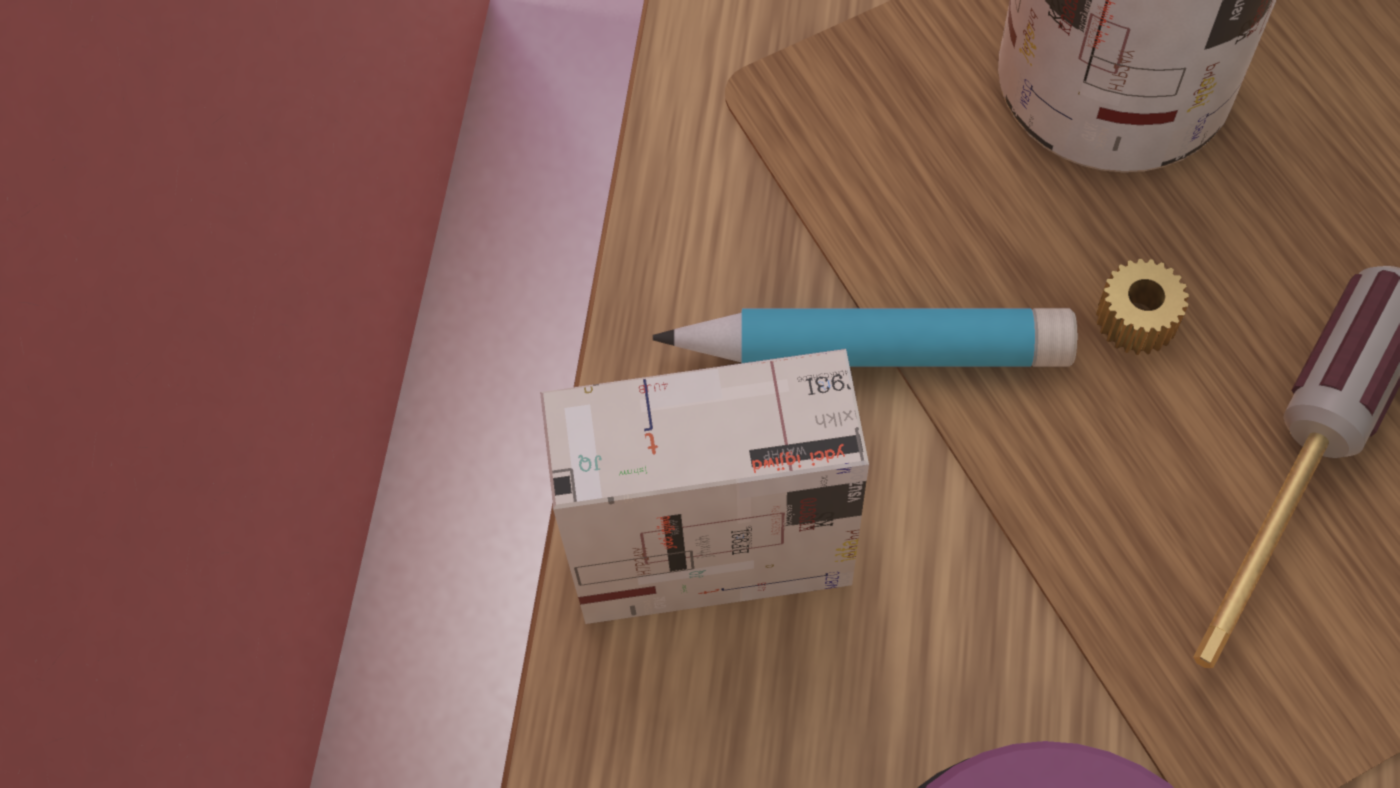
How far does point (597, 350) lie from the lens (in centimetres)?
52.7

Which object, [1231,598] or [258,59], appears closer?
[1231,598]

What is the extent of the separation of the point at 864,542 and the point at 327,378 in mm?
614

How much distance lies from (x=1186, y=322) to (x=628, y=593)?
187mm

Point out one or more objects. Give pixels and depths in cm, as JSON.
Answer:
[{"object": "marker", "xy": [890, 336], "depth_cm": 50.5}, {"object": "box", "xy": [708, 484], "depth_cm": 41.4}]

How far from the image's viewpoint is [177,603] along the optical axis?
84.5cm

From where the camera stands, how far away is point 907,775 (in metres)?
0.469

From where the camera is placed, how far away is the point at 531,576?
115.9 centimetres

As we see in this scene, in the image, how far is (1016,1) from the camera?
520mm

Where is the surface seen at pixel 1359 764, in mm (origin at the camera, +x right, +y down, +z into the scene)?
(174, 98, 464)

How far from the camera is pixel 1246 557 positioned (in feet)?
1.561

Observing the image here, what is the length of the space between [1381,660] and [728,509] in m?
0.189

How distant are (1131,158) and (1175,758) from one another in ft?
0.593

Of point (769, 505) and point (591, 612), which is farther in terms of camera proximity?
point (591, 612)

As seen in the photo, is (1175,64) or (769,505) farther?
(1175,64)

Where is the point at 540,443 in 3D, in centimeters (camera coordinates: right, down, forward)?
(-10.9, 3.4, 120.0)

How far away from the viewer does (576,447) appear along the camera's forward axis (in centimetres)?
41.8

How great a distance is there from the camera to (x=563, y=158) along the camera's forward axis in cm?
130.0
